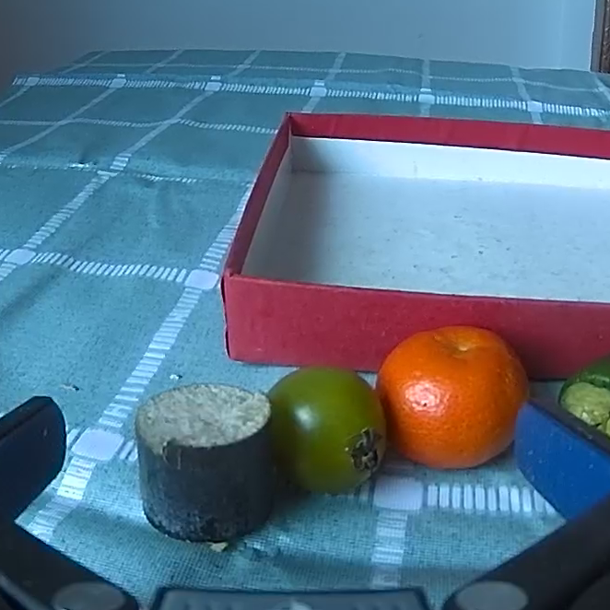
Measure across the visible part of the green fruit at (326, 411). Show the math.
Real size ≈ 3.4 cm
Edges: (323, 367), (332, 492)
Size in the image = √((332 − 323)² + (492 − 367)²) = 125 px
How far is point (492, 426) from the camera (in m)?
0.175
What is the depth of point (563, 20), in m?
0.895
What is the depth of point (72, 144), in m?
0.443
